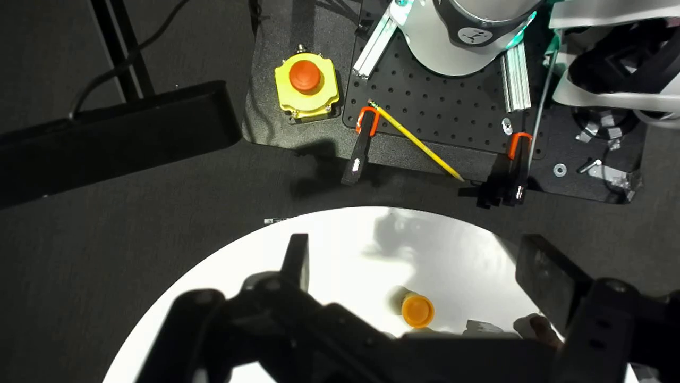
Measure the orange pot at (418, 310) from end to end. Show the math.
True size: about 5.2 cm
Edge pixels: (401, 305), (433, 317)
Size in pixels = sqrt((433 - 401)^2 + (317 - 305)^2) = 34 px
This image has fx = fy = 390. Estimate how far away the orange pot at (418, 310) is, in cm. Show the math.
Distance = focal length * true size / size in pixels = 390 * 5.2 / 34 = 59.6 cm
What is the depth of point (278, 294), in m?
0.110
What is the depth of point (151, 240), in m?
1.511
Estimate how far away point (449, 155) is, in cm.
59.8
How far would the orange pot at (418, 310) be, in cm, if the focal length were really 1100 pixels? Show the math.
Distance = focal length * true size / size in pixels = 1100 * 5.2 / 34 = 168.2 cm
